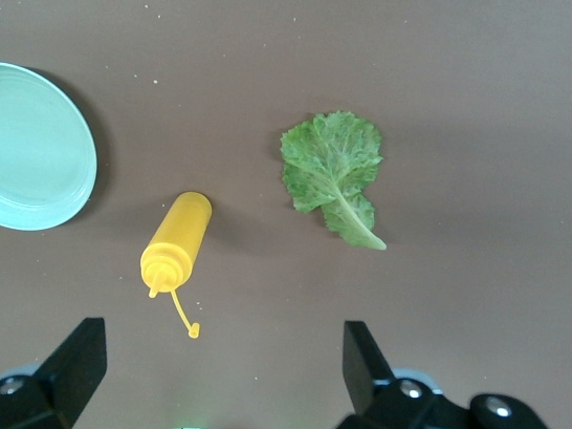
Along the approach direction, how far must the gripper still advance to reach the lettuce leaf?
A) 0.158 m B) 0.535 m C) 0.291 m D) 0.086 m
C
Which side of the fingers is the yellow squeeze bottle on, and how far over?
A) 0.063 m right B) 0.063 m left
B
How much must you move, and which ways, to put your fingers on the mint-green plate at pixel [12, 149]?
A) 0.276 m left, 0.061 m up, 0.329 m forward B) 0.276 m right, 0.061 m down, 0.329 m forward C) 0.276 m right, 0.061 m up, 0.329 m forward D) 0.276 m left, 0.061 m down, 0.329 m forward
A
